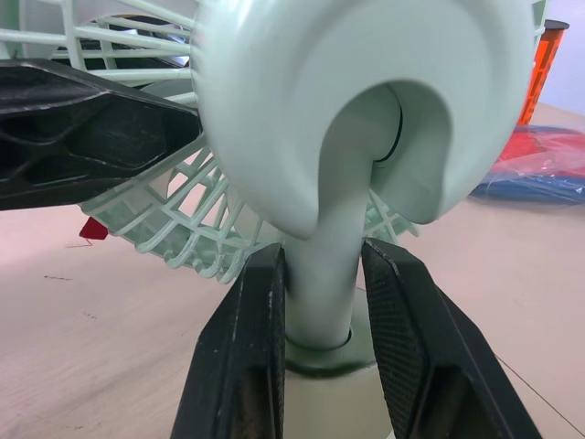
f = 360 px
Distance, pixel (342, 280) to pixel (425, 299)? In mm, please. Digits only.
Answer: 27
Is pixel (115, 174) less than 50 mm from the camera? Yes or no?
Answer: no
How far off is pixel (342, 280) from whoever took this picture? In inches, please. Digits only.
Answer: 3.6
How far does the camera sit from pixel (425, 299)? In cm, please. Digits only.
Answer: 6.6
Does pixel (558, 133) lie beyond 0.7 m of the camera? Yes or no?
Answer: no
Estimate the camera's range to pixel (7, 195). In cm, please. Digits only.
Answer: 7.0
